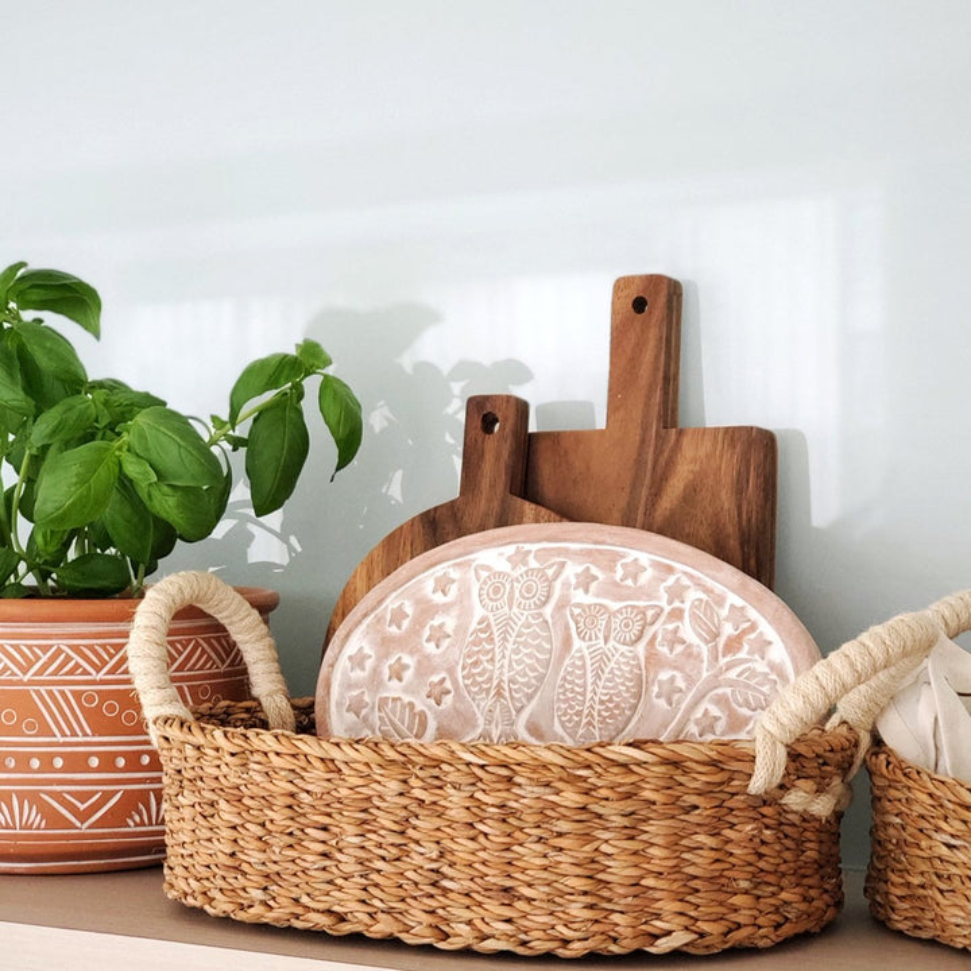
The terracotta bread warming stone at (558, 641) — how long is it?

22 centimetres

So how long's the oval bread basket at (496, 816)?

27 centimetres

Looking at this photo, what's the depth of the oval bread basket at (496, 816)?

77 centimetres

